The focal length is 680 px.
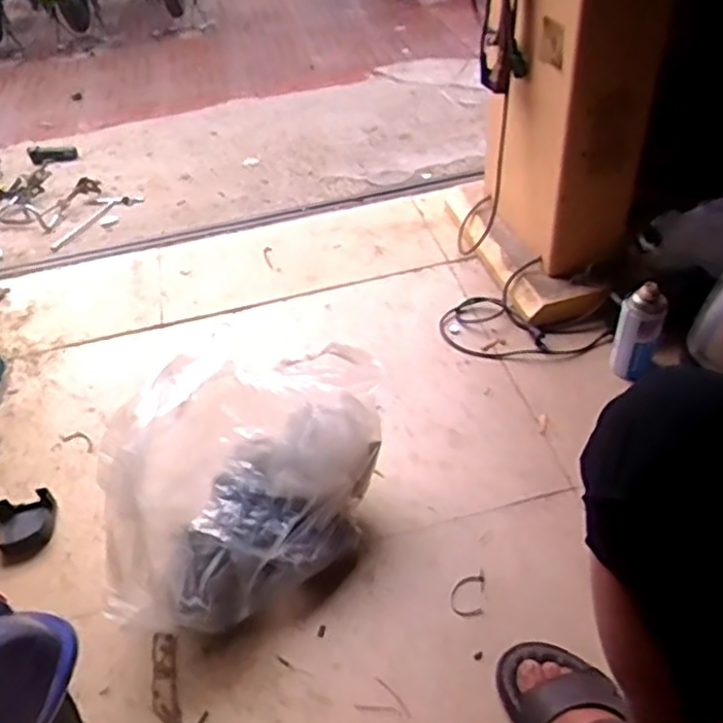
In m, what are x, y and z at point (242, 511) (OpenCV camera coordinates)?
(-0.150, 0.189, 0.858)

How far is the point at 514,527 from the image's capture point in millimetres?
970

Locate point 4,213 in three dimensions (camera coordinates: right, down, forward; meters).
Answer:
(-0.930, -0.385, 1.776)

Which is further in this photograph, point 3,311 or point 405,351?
point 3,311

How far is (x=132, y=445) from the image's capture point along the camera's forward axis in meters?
0.846

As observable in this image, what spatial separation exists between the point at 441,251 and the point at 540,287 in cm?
26.8

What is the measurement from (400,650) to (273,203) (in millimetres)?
1125

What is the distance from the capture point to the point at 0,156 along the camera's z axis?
2.018m

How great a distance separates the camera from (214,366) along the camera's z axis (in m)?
1.215

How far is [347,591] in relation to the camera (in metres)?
0.909

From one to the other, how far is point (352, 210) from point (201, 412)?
2.511ft

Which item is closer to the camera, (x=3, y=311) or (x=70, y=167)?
(x=3, y=311)

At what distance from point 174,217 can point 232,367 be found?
86.4 centimetres

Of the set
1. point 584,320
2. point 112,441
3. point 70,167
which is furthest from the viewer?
point 70,167

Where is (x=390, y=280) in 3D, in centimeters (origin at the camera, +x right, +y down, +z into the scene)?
(5.8, -16.0, 134.9)

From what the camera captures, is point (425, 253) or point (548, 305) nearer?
point (548, 305)

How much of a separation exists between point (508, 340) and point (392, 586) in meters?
0.509

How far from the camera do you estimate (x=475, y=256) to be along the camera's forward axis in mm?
1385

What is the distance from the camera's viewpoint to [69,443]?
1.141 m

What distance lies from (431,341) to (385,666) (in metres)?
0.592

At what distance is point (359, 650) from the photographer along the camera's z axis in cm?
85.5

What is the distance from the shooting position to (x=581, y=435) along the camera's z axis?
1091 mm

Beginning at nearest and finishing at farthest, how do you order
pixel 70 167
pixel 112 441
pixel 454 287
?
pixel 112 441
pixel 454 287
pixel 70 167
